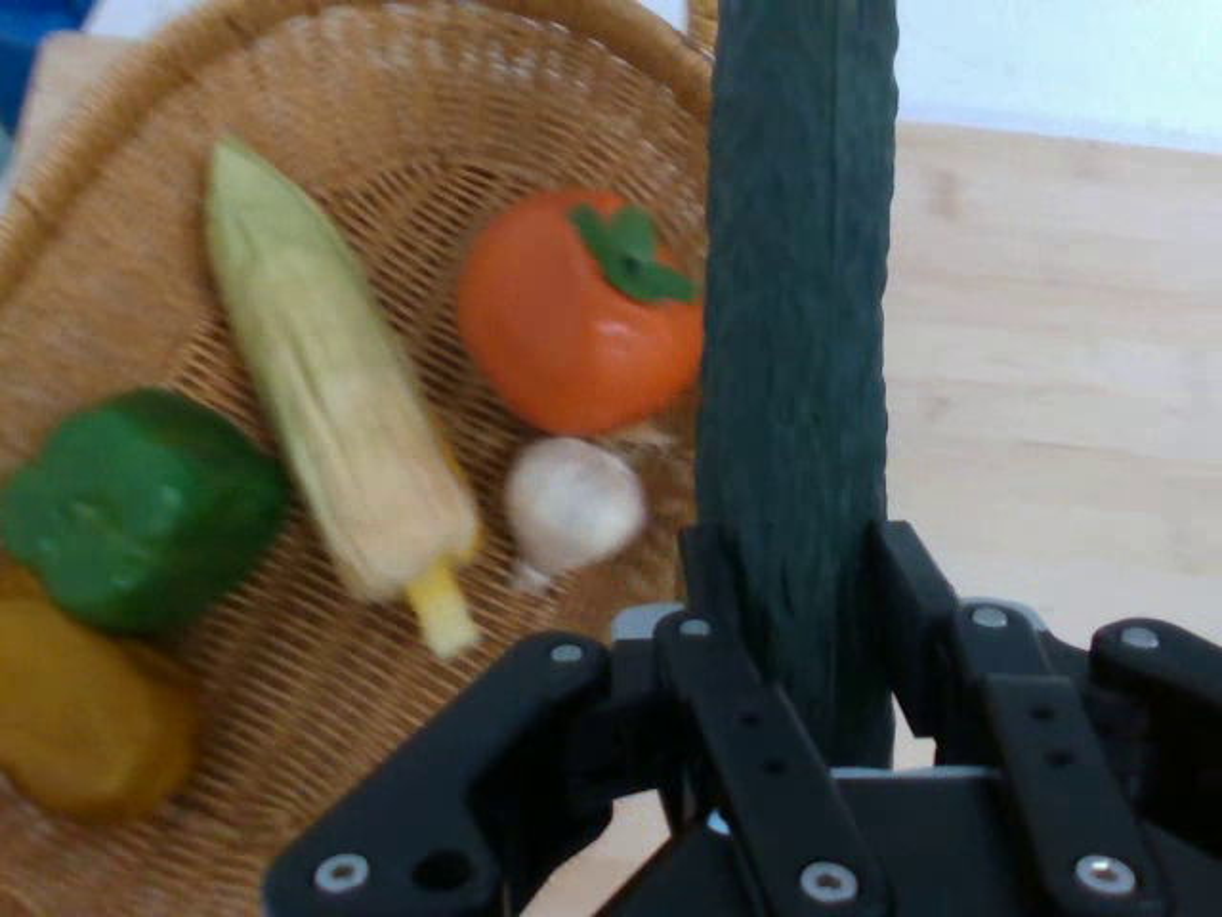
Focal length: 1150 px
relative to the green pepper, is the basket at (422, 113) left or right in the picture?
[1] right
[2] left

1

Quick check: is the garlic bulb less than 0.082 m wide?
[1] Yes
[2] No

1

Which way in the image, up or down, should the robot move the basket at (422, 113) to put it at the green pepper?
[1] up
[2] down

2

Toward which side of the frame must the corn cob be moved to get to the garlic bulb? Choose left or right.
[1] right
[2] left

1

